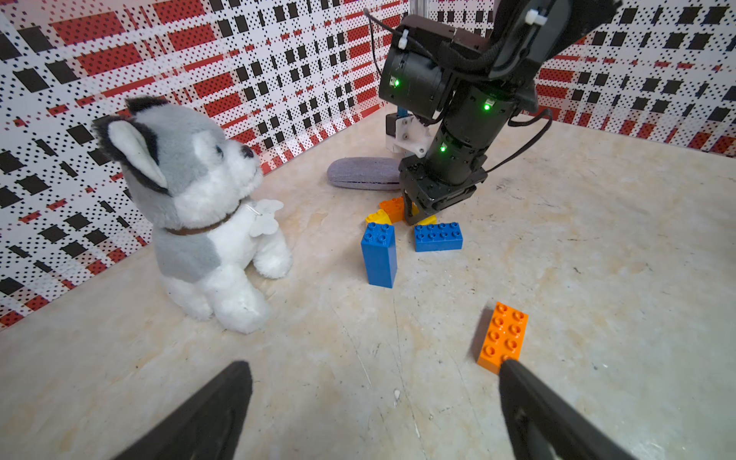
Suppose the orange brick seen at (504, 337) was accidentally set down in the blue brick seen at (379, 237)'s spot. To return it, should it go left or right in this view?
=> Right
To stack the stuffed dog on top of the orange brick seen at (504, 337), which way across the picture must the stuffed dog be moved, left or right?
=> Right
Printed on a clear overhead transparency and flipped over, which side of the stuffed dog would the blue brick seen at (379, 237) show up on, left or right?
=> Left
